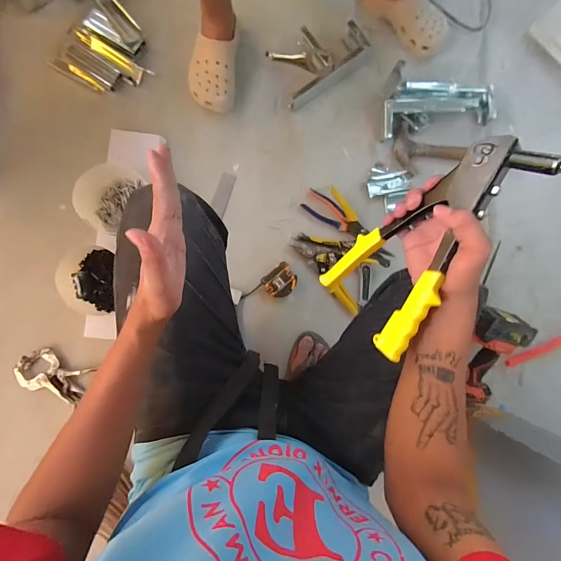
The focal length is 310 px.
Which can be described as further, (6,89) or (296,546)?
(6,89)

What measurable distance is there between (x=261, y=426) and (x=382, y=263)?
1.599 ft

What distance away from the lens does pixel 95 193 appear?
67.4cm

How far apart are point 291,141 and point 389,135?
237 millimetres

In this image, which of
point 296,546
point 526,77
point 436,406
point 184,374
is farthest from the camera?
point 526,77

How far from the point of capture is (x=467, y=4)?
0.80 m

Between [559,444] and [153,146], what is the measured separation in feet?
3.47

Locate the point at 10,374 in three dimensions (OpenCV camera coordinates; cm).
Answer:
(-59.8, 20.8, 68.2)

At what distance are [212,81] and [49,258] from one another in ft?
1.85

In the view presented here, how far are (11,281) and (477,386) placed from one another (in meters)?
1.12

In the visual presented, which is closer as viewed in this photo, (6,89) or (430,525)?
(430,525)

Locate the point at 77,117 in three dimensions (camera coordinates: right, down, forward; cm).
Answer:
(-48.0, -38.5, 72.8)

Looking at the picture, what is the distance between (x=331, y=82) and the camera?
0.75 metres

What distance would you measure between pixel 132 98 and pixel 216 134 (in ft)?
0.70

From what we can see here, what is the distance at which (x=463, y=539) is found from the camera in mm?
279

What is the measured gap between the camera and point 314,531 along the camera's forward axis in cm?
27.6

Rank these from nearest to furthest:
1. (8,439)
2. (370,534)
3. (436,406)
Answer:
(370,534) < (436,406) < (8,439)

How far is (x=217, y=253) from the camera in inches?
17.49

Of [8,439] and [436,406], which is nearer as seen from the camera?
[436,406]

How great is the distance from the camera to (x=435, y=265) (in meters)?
0.33

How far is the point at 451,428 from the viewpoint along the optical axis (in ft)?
1.14

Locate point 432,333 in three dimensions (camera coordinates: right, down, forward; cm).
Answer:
(17.6, 6.1, 35.8)

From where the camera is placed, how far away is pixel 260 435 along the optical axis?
0.38 metres
